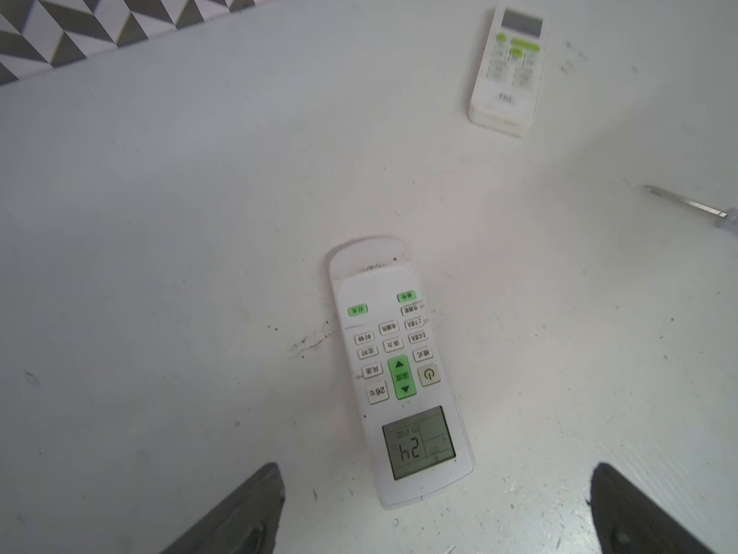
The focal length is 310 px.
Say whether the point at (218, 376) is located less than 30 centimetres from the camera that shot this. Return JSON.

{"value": true}

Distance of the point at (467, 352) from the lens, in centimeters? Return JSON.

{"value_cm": 19.6}

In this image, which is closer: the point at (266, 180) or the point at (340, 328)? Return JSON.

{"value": "point at (340, 328)"}

